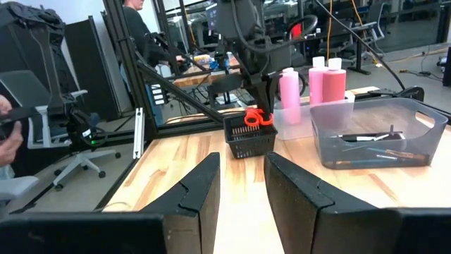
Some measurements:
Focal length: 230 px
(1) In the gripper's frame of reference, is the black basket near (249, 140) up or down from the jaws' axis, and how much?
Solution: Down by 14.1 centimetres.
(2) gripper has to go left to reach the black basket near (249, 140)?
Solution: No.
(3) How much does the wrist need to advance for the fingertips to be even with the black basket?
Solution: About 34.7 centimetres.
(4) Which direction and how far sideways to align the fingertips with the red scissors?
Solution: Right by 5.3 centimetres.
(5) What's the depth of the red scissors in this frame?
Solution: About 49.4 centimetres.
